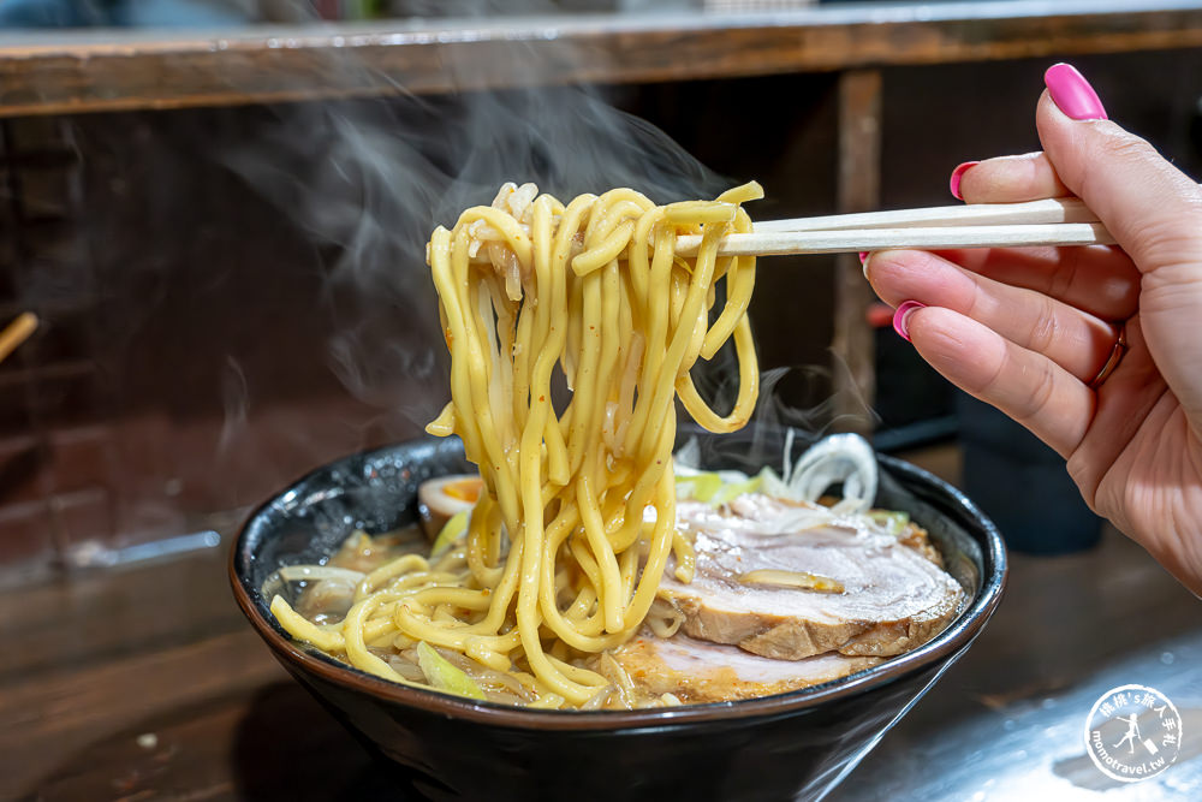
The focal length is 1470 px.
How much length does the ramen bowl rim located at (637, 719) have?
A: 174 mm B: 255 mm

A

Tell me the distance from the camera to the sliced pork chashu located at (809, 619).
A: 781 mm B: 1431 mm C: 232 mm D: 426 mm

D

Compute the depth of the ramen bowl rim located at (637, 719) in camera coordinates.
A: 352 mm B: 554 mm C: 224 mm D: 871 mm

A

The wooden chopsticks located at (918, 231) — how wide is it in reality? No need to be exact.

10 mm

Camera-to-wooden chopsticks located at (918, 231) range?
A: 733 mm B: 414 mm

B

